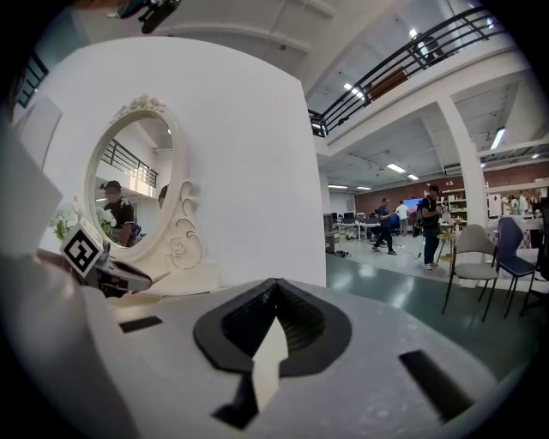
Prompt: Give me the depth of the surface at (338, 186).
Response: about 474.3 cm

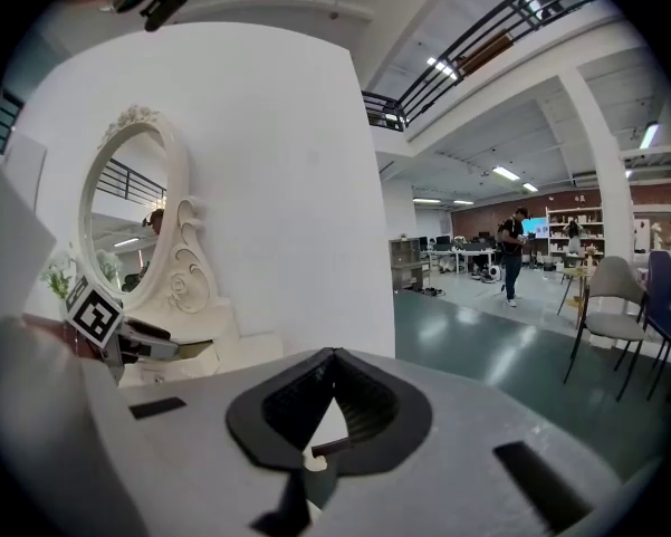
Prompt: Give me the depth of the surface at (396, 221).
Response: about 383.1 cm

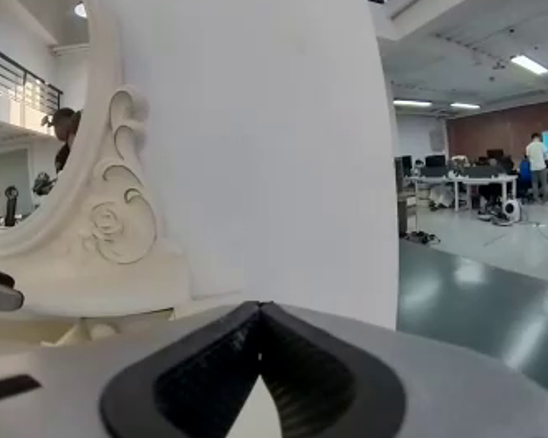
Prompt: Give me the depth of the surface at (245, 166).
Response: about 48.6 cm

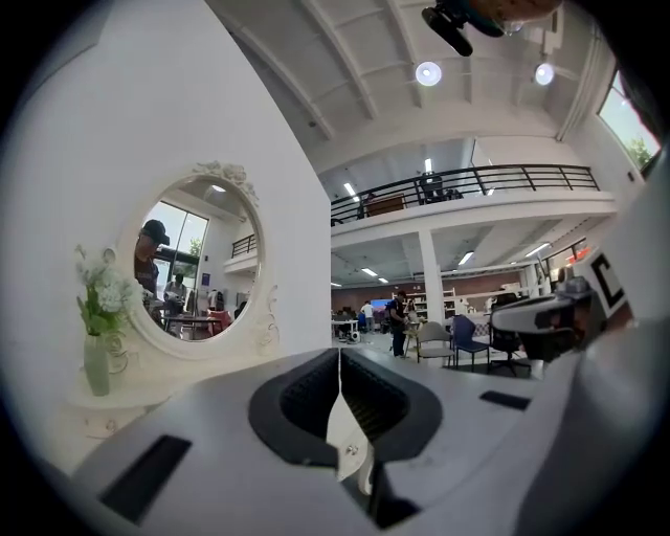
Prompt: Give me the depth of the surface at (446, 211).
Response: about 241.1 cm

